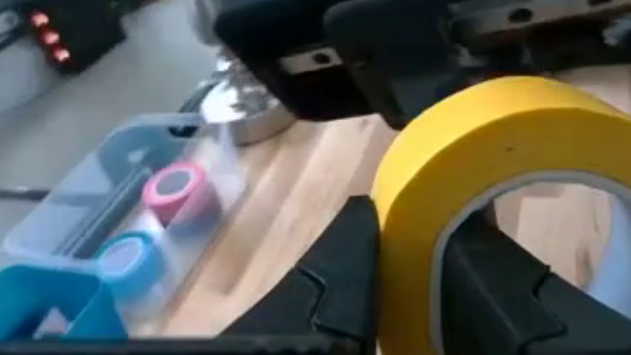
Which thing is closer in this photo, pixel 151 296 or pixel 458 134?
pixel 458 134

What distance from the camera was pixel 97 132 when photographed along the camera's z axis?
2.880 metres

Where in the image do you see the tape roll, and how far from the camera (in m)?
(560, 170), 0.084 m

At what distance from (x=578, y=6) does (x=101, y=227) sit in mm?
552

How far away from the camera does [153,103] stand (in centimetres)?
297.5

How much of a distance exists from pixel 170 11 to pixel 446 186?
4.307 metres

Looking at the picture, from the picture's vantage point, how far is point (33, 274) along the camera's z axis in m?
0.489

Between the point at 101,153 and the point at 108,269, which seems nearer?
the point at 108,269

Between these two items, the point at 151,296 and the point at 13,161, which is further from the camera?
the point at 13,161

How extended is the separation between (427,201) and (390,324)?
0.022m

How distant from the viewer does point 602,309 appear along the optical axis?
0.209 feet

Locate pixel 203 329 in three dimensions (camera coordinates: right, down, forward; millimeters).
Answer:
(-90, 123, 471)

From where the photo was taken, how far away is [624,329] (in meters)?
0.060

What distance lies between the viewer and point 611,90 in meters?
0.547

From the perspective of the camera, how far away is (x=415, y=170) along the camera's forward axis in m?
0.087

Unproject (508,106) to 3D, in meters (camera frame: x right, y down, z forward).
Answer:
(0.030, -0.011, 0.085)

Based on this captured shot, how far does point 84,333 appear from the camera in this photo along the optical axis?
16.81 inches

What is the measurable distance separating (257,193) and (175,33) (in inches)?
132.98
